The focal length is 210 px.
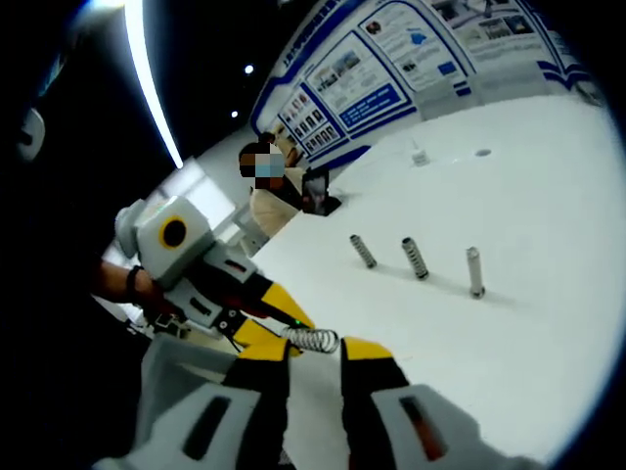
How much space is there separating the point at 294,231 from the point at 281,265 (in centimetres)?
18.2

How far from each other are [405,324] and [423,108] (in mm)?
2001

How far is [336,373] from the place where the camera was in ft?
0.622

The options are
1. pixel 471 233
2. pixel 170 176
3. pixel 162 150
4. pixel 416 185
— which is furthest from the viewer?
pixel 170 176

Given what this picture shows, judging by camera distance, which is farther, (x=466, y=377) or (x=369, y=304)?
(x=369, y=304)

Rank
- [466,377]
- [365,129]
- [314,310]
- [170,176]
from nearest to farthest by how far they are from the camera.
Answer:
[466,377] → [314,310] → [365,129] → [170,176]

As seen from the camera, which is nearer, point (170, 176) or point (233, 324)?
point (233, 324)

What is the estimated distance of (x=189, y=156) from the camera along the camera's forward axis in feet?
12.124

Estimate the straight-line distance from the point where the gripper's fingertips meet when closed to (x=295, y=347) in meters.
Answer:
0.022

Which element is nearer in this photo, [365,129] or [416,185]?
[416,185]

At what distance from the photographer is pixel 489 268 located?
0.158 metres

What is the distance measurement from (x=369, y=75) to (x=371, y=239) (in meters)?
2.356

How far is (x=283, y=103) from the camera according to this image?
9.733 feet

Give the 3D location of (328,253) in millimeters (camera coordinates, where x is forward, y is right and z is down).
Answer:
(421, 24, 21)

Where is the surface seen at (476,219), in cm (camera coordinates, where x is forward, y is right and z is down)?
(21.6, 21.8, -3.1)

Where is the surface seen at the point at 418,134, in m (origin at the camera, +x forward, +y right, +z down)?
(0.705, 0.431, -0.458)

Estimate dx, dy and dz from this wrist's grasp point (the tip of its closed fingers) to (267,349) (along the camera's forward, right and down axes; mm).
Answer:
(-37, -28, -10)

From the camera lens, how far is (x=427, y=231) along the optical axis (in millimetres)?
272

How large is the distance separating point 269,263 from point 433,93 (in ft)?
6.389

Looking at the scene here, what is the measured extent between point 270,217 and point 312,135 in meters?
2.797

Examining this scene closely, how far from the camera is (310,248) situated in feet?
1.619

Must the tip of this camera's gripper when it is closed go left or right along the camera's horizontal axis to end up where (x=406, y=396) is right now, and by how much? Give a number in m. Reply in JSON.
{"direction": "right", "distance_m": 0.025}

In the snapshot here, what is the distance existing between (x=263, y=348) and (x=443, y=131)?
80.7 cm

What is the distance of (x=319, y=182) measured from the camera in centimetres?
61.6

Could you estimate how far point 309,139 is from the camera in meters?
3.338

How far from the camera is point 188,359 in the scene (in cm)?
24.8

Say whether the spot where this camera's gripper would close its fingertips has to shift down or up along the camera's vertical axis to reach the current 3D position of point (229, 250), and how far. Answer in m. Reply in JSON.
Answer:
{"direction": "up", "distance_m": 0.055}
